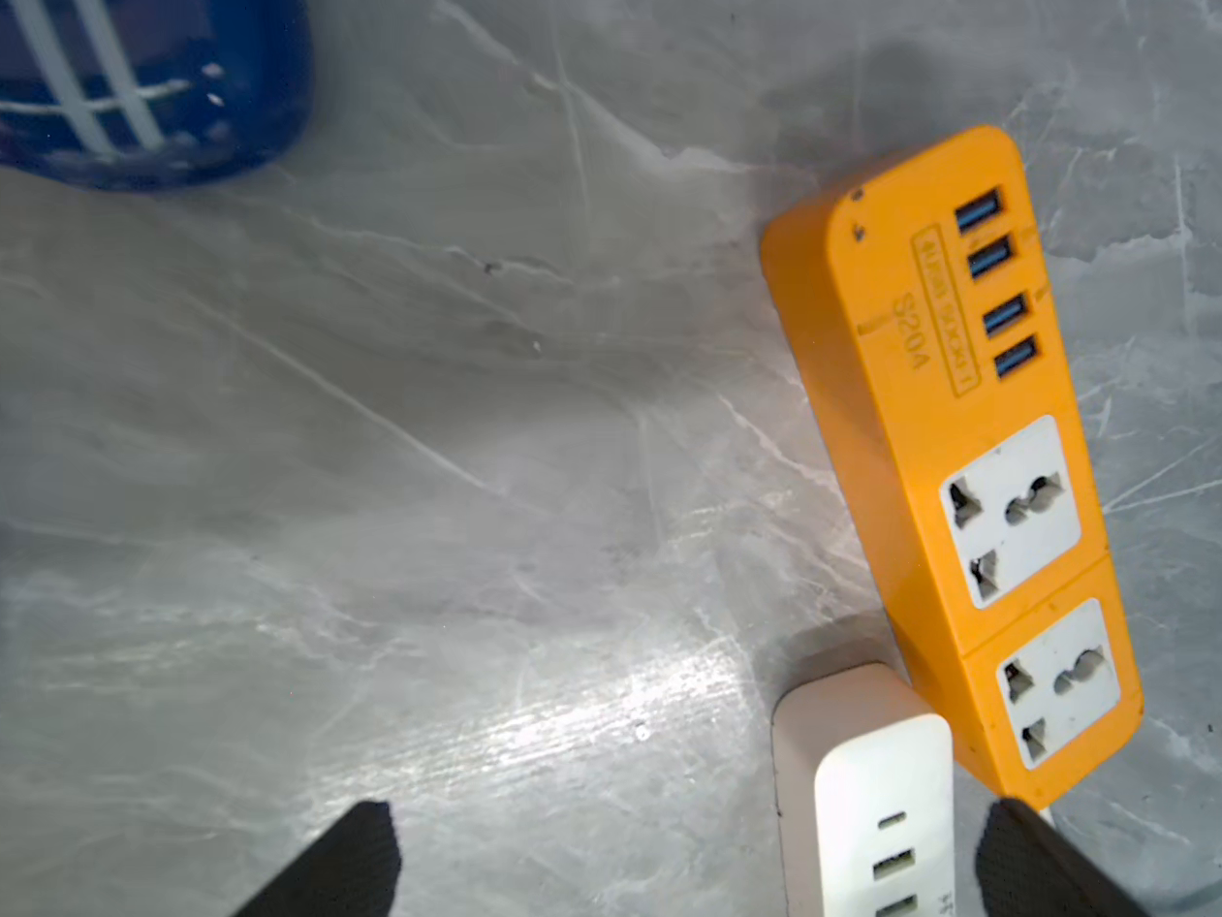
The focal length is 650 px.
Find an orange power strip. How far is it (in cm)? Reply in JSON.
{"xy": [904, 265], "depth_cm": 13.2}
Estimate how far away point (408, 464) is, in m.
0.139
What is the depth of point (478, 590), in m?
0.149
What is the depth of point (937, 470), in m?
0.144
